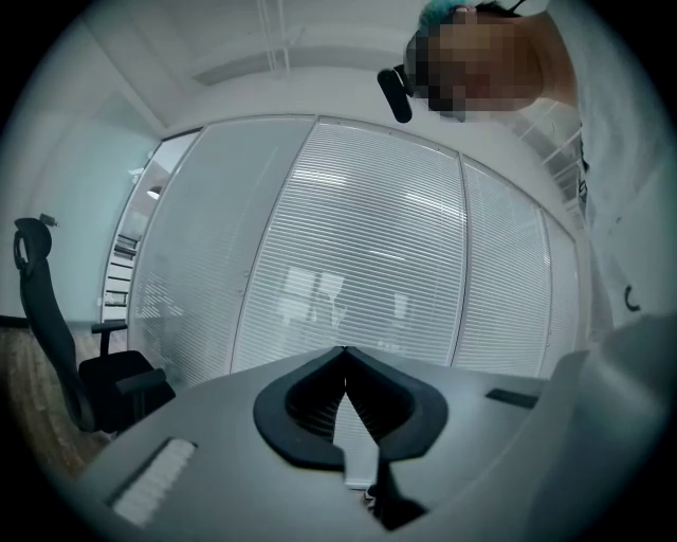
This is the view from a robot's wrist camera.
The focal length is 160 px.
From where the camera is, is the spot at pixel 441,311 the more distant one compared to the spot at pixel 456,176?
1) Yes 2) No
2)
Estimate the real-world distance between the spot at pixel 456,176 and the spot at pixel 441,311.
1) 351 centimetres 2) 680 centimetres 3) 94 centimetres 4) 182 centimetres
3)
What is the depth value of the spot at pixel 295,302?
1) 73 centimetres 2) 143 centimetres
1)
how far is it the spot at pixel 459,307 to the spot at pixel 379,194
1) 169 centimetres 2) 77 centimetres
2)
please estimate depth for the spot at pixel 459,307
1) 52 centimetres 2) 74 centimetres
2)
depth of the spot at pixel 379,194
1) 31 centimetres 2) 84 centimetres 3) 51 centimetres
2)
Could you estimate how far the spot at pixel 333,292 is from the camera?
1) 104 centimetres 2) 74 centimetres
2)
